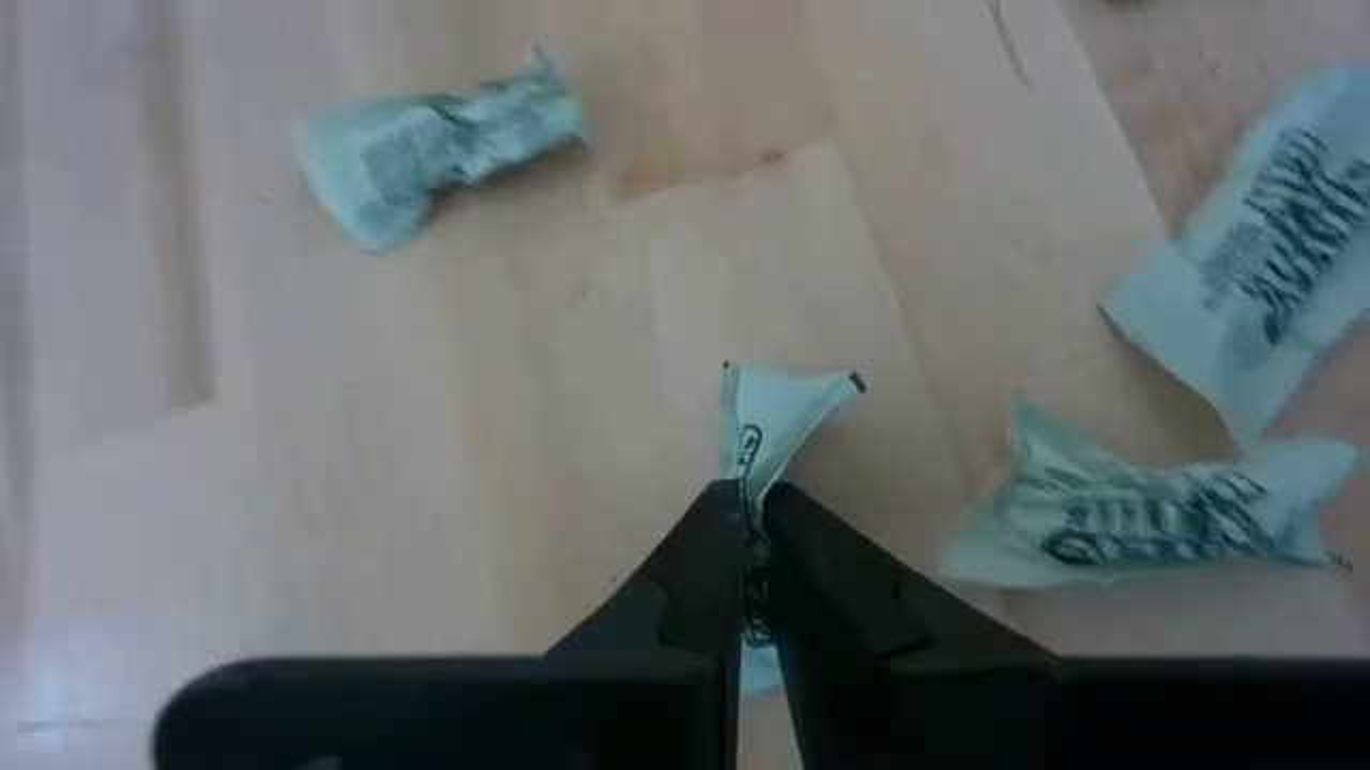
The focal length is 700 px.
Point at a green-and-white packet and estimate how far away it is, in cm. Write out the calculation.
Location: (388, 150)
Endpoints: (318, 194), (578, 107)
Apparent span = sqrt((578 - 318)**2 + (194 - 107)**2) = 274 px
Actual span ~ 5.4 cm
Distance = focal length * actual span / apparent span = 700 * 5.4 / 274 = 13.8 cm
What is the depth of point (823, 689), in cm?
7.3
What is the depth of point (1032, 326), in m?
0.11
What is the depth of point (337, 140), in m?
0.13
